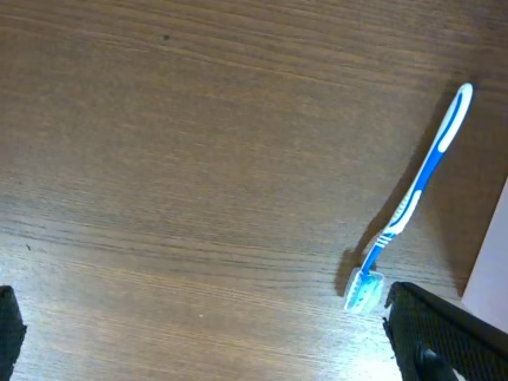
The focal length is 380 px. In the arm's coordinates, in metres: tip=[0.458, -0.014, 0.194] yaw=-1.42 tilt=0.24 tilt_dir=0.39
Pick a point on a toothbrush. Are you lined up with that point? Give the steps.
Toothbrush: at (363, 293)
Going straight down, the gripper lands at: (222, 155)
Offset right in the picture: about 0.114 m
Offset up in the picture: about -0.106 m
Picture right, in the arm's axes = (cos(yaw), sin(yaw)) = (cos(-1.42), sin(-1.42)) = (0.150, -0.989)
Picture up, in the arm's axes = (-sin(yaw), cos(yaw)) = (0.989, 0.150)
Move = offset right * picture right + offset up * picture up = 0.114 * (0.150, -0.989) + (-0.106) * (0.989, 0.150) = (-0.088, -0.129) m
Target = tip + move = (0.458, -0.014) + (-0.088, -0.129) = (0.370, -0.143) m
Distance to move = sqrt((-0.088)^2 + (-0.129)^2) = 0.156 m
Lined up (within 0.02 m)? 0.156 >= 0.02, so no
